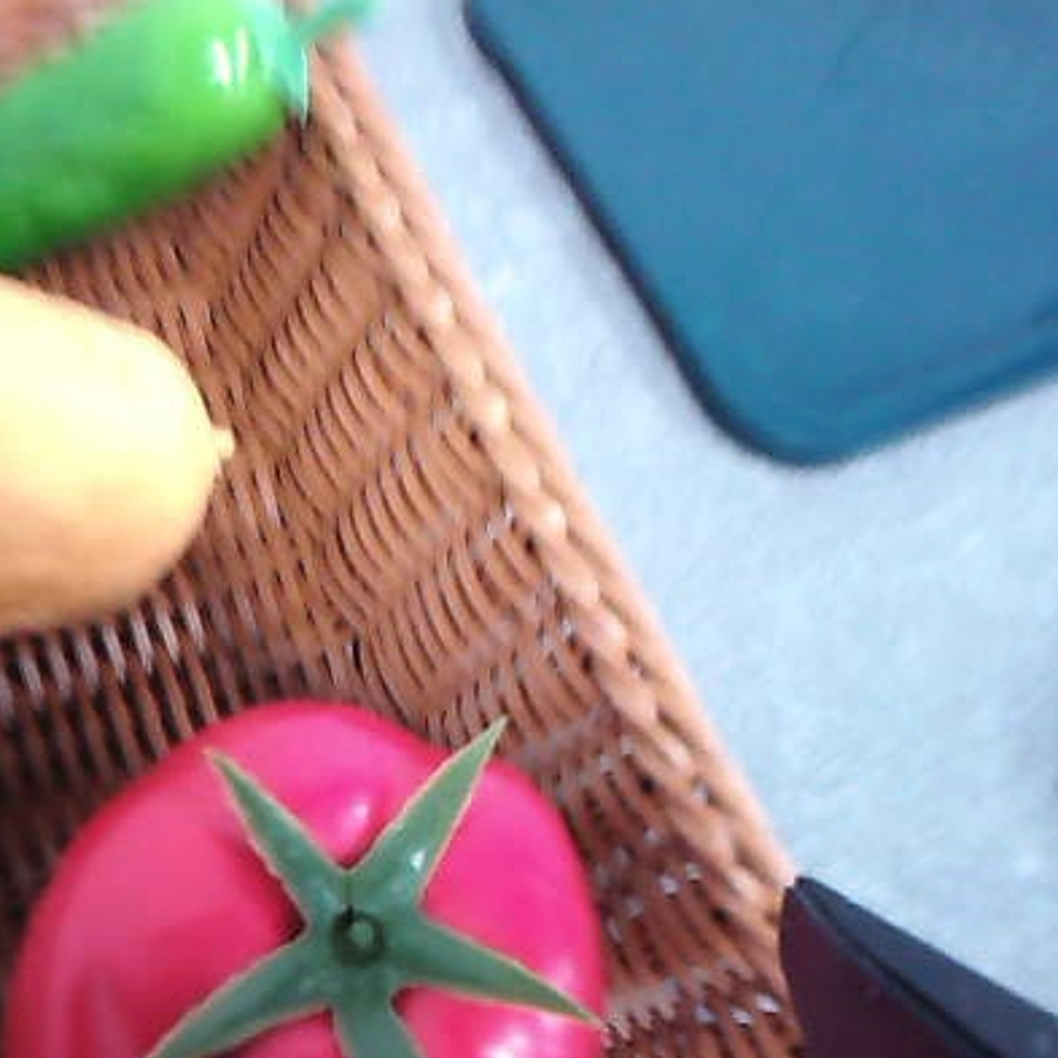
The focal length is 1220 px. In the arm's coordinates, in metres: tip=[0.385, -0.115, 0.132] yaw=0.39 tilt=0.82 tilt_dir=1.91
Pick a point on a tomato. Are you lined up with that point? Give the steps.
Tomato: pixel (302, 989)
Going straight down, the gripper lands at: (359, 970)
Offset right in the picture ~ -0.007 m
Offset up in the picture ~ -0.002 m
Picture right, in the arm's axes = (cos(yaw), sin(yaw)) = (cos(0.39), sin(0.39)) = (0.925, 0.380)
Picture up, in the arm's axes = (-sin(yaw), cos(yaw)) = (-0.380, 0.925)
Move = offset right * picture right + offset up * picture up = -0.007 * (0.925, 0.380) + (-0.002) * (-0.380, 0.925) = (-0.006, -0.005) m
Goal = tip + move = (0.385, -0.115) + (-0.006, -0.005) = (0.379, -0.120) m
Length of the move = sqrt((-0.006)**2 + (-0.005)**2) = 0.008 m
Lined up (within 0.02 m)? 0.008 < 0.02, so yes
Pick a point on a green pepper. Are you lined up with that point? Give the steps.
Green pepper: pixel (60, 146)
Going straight down, the gripper lands at: (359, 970)
Offset right in the picture ~ -0.053 m
Offset up in the picture ~ 0.148 m
Picture right, in the arm's axes = (cos(yaw), sin(yaw)) = (cos(0.39), sin(0.39)) = (0.925, 0.380)
Picture up, in the arm's axes = (-sin(yaw), cos(yaw)) = (-0.380, 0.925)
Move = offset right * picture right + offset up * picture up = -0.053 * (0.925, 0.380) + 0.148 * (-0.380, 0.925) = (-0.105, 0.117) m
Goal = tip + move = (0.385, -0.115) + (-0.105, 0.117) = (0.280, 0.002) m
Length of the move = sqrt((-0.105)**2 + 0.117**2) = 0.157 m
Lined up (within 0.02 m)? 0.157 >= 0.02, so no
